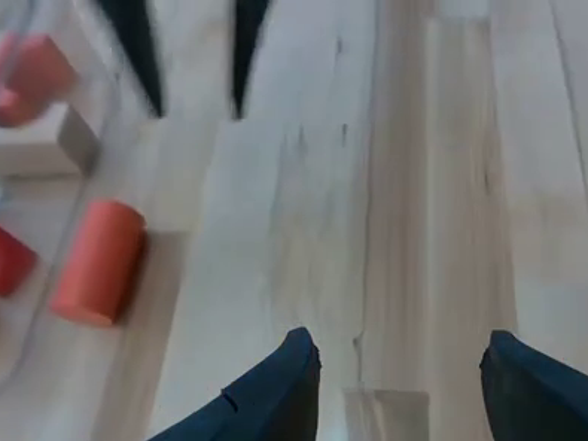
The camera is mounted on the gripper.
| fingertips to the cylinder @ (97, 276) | 7.4 inches. |
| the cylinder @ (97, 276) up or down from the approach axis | Down. |
